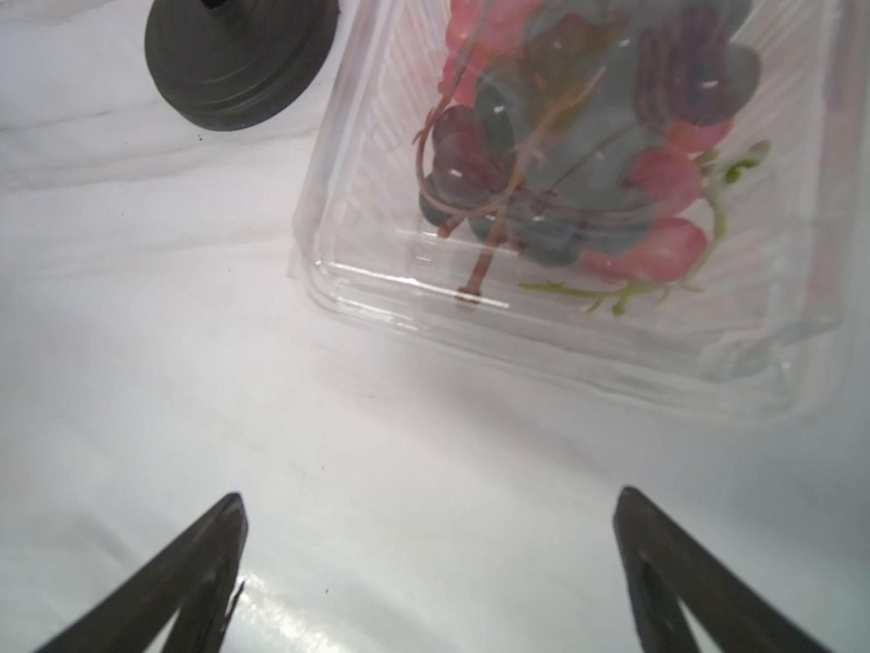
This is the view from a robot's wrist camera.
Tell me the up/down offset of the black stand seen at column 235, row 55 relative to the end effector's line of sight in the wrist image. Give it in millimetres. Answer: I'd say 115mm up.
In the approach direction, what's the distance between the fingertips and the black stand seen at column 235, row 55? Give it in millimetres. Answer: 159mm forward.
Q: lateral offset of the black stand seen at column 235, row 55 from the end effector's fingertips. Give it in millimetres. Answer: 99mm left, more or less.
